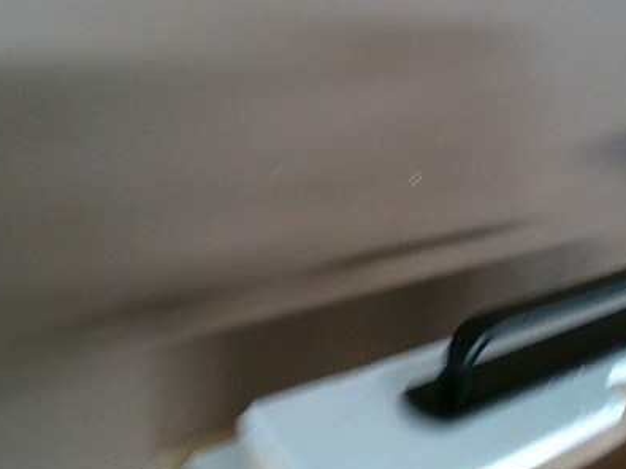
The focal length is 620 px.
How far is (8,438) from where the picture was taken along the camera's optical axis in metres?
0.327

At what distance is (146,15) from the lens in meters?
0.295

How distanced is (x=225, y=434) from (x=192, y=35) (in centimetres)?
24.0

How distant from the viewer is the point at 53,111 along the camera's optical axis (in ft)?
0.949

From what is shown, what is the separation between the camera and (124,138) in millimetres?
308

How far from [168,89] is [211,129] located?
1.14 inches

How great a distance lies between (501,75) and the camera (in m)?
0.413

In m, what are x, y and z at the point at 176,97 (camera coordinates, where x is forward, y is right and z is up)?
(0.313, -0.066, 0.067)

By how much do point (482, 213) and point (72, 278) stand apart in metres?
0.279

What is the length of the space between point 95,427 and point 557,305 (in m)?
0.256

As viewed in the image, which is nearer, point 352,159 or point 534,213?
point 352,159

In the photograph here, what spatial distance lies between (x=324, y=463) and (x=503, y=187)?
288 millimetres

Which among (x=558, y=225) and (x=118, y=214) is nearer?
(x=118, y=214)

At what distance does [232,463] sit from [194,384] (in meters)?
0.055

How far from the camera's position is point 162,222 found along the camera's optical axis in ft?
1.086

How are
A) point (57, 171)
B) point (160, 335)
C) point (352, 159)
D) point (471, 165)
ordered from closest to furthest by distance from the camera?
point (57, 171) < point (160, 335) < point (352, 159) < point (471, 165)

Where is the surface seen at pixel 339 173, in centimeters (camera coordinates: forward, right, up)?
(37.5, 1.7, 3.7)

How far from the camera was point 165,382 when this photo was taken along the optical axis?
363 mm

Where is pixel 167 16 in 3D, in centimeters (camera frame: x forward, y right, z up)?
(30.0, -6.7, 10.1)

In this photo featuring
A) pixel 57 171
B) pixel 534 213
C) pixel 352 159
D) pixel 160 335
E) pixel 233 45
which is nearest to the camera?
pixel 57 171

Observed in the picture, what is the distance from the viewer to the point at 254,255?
1.196ft

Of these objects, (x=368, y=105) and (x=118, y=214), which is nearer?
(x=118, y=214)

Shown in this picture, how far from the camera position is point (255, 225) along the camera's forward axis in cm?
35.8
